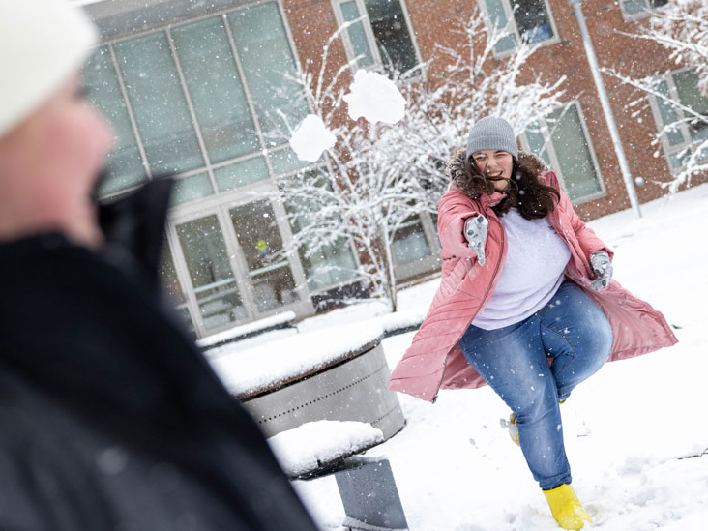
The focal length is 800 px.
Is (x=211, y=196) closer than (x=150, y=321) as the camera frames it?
No

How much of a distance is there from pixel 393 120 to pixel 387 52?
9.85 metres

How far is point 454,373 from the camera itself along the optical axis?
3921 mm

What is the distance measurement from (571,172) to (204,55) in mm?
8088

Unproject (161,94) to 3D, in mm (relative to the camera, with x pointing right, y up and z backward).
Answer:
(-3721, 3302, -15257)

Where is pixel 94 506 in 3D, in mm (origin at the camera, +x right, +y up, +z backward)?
(-196, -182, -602)

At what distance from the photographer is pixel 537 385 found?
3.45 metres

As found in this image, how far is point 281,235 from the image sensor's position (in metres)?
15.3

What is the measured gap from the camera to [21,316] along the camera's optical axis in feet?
1.99

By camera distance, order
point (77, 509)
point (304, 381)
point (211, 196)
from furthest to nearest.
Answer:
point (211, 196) > point (304, 381) > point (77, 509)

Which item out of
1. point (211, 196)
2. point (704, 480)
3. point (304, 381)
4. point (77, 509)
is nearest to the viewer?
point (77, 509)

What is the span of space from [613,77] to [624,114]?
83 cm

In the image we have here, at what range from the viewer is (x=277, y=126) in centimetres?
1391

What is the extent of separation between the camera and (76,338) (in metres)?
0.62

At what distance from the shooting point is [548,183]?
3697mm

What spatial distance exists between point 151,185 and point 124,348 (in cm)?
24

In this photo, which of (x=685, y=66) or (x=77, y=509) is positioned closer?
(x=77, y=509)

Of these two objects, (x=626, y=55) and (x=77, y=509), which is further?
(x=626, y=55)

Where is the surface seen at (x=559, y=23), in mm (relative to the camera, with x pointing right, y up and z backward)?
(4464, 5255, -17340)

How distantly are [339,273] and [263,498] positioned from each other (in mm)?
14823

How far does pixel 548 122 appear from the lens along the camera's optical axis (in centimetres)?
1721

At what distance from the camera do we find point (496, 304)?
3550 millimetres

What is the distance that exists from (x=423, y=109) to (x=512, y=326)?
901 cm
